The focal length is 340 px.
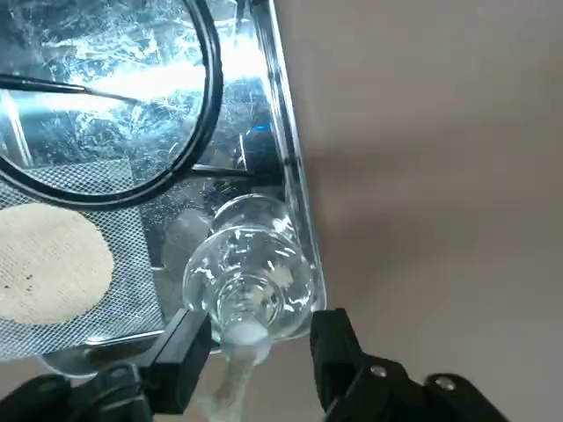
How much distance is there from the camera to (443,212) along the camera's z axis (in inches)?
9.43

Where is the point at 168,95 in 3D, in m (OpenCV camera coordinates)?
(-0.072, -0.074, 0.210)

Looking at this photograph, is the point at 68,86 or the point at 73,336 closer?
the point at 68,86

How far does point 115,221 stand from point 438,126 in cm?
22.3

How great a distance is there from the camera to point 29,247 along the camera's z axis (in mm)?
214

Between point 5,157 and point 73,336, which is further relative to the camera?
point 73,336

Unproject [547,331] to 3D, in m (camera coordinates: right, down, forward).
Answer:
(0.211, 0.094, 0.271)

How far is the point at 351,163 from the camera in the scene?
0.228 m

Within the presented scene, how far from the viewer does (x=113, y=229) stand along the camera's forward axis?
22.6 cm

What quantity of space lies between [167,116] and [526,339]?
1.048ft

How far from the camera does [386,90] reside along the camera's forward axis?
0.216 metres

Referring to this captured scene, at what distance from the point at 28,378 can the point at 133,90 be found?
23.4 cm

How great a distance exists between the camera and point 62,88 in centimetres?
20.6

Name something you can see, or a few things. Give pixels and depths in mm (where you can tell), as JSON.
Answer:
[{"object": "small clear glass burner", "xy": [248, 280]}, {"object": "dark wire stand", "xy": [207, 88]}, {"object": "small shiny metal tray", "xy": [295, 188], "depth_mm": 225}]

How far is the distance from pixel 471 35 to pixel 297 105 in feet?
0.379

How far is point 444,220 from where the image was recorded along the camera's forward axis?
0.241 meters

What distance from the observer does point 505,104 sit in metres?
0.221

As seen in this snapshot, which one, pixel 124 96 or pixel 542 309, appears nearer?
pixel 124 96
